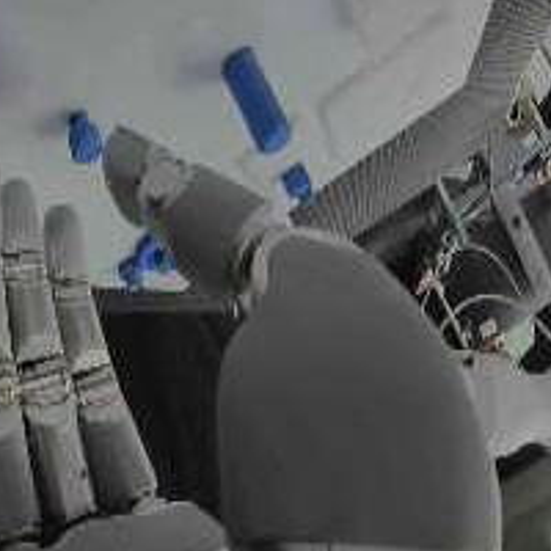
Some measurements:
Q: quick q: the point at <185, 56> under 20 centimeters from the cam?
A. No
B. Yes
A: B
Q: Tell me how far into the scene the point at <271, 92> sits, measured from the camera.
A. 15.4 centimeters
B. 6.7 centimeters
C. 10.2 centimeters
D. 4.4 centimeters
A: A
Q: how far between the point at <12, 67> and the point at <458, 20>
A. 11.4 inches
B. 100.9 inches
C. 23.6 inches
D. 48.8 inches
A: A
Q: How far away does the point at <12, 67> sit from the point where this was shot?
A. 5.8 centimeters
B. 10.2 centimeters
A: B
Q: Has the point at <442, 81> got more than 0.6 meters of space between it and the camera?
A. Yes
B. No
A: B
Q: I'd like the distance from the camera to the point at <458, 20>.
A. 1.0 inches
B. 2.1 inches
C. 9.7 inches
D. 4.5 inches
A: C
